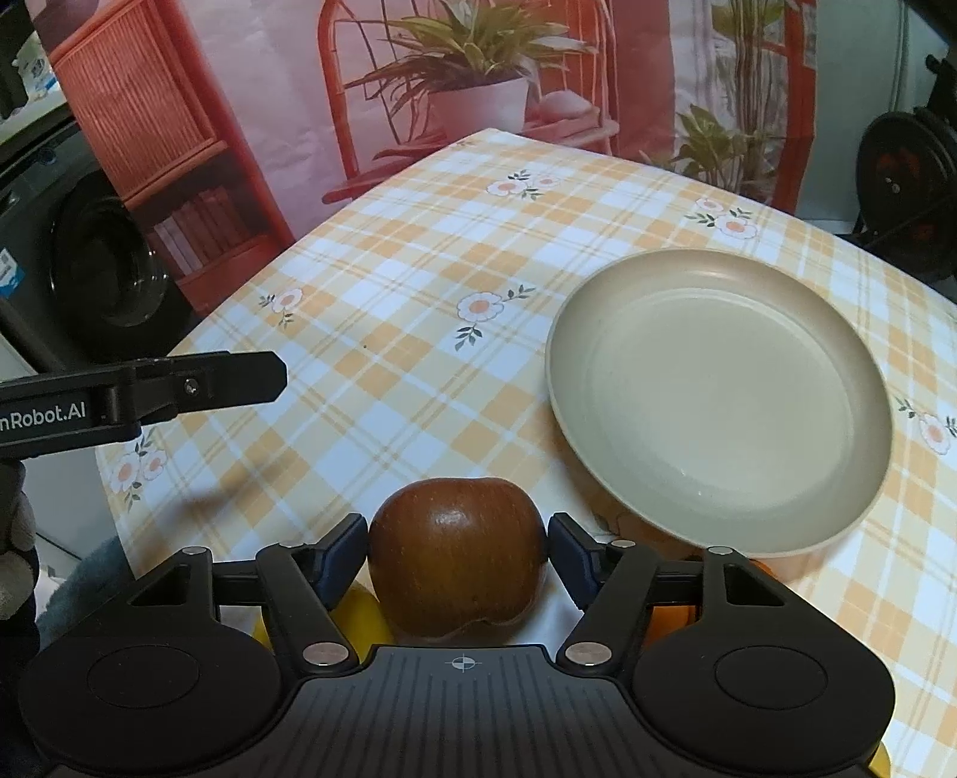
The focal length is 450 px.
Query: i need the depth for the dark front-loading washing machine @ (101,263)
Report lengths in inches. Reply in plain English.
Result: The dark front-loading washing machine @ (101,263) appears at a camera distance of 31.3 inches.
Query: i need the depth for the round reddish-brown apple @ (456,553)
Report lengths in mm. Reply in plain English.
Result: The round reddish-brown apple @ (456,553) appears at a camera distance of 123 millimetres.
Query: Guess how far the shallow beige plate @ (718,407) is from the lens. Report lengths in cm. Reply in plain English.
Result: The shallow beige plate @ (718,407) appears at a camera distance of 20.2 centimetres.
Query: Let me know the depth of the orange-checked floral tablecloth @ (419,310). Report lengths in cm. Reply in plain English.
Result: In camera coordinates, the orange-checked floral tablecloth @ (419,310) has a depth of 29.8 centimetres.
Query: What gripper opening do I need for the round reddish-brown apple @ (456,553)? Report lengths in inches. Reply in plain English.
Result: To grasp the round reddish-brown apple @ (456,553), the gripper must open about 2.2 inches.
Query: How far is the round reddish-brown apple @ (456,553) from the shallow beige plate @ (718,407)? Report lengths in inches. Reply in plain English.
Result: Measured in 3D, the distance from the round reddish-brown apple @ (456,553) to the shallow beige plate @ (718,407) is 6.4 inches.
